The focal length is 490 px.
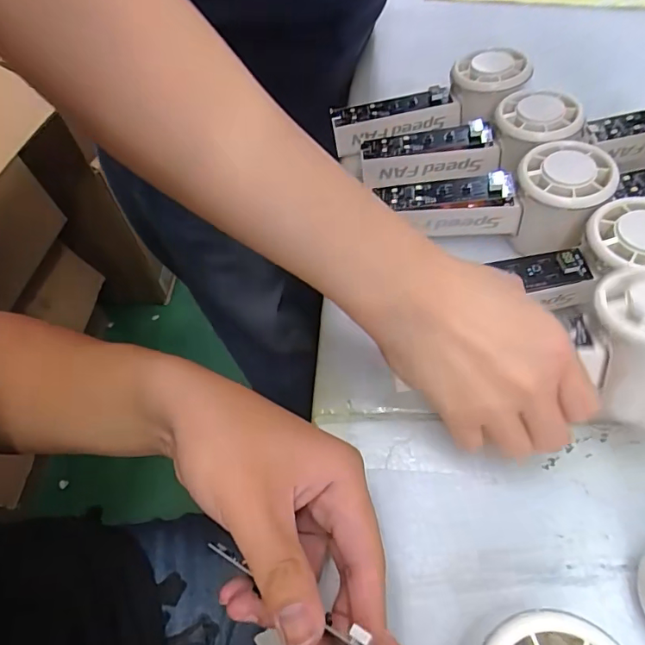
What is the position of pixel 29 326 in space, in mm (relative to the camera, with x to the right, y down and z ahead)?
(-191, 3, 317)

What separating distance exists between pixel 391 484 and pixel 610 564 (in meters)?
0.11

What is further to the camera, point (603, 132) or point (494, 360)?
point (603, 132)

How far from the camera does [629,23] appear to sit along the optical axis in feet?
1.65

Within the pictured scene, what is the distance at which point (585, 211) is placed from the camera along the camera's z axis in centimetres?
28.9

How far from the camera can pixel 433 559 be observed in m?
0.24

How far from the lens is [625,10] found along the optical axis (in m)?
0.52

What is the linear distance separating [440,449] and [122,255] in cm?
90.3

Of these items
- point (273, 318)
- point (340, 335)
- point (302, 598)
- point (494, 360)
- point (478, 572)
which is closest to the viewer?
point (302, 598)

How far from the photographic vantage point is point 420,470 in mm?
263

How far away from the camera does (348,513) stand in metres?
0.20

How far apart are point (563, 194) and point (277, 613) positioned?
0.886 ft

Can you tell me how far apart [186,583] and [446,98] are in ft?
1.40

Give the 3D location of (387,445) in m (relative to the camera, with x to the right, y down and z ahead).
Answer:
(0.036, 0.068, 0.270)

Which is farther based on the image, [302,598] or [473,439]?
[473,439]

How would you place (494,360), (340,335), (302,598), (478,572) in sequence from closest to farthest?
(302,598) < (494,360) < (478,572) < (340,335)

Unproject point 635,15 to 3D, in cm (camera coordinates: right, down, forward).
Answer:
(32.9, -32.3, 51.1)

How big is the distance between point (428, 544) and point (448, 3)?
21.51 inches

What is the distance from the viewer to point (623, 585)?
9.12 inches

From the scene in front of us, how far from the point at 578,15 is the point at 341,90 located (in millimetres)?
267

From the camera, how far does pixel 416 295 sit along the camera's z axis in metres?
0.20

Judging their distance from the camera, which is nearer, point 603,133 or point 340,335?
point 340,335

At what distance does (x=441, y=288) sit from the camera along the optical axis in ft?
0.66
